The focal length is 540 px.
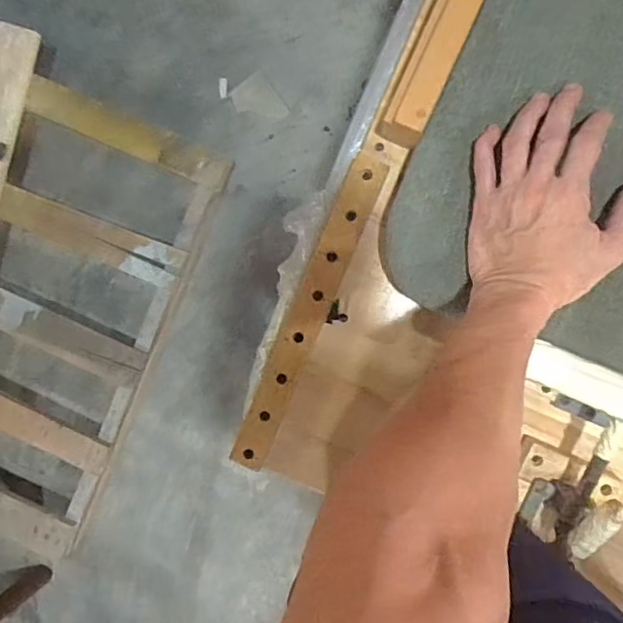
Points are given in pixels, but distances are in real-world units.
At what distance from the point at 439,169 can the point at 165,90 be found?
96.0cm

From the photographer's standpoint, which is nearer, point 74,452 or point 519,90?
point 519,90

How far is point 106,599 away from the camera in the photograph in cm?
134.5

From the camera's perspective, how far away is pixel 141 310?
1311 mm

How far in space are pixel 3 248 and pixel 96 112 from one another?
1.199 feet

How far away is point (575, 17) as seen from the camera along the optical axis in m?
0.405

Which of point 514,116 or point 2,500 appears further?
point 2,500

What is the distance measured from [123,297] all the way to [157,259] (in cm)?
20.6

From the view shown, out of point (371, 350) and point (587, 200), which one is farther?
point (371, 350)

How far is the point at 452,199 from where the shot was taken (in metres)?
0.428

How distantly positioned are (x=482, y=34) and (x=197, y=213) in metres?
0.830

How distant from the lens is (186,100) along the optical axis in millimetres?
1220

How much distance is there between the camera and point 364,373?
49.4cm

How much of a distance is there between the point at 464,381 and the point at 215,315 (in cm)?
106.7

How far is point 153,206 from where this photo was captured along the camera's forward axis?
132.9cm

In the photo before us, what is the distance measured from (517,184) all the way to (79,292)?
3.788 ft

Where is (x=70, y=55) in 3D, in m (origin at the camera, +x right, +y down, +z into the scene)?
(-0.526, -0.560, 1.185)

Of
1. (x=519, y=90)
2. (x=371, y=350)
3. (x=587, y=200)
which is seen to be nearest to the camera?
(x=587, y=200)

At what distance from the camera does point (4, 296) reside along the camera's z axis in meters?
1.214

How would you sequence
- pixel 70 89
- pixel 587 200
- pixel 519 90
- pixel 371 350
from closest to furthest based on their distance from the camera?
pixel 587 200 → pixel 519 90 → pixel 371 350 → pixel 70 89

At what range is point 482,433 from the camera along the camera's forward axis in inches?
10.10

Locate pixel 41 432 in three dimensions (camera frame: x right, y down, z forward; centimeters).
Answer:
(-62.5, 28.0, 125.7)

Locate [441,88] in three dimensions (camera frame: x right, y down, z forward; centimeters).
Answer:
(10.0, -17.2, 42.0)
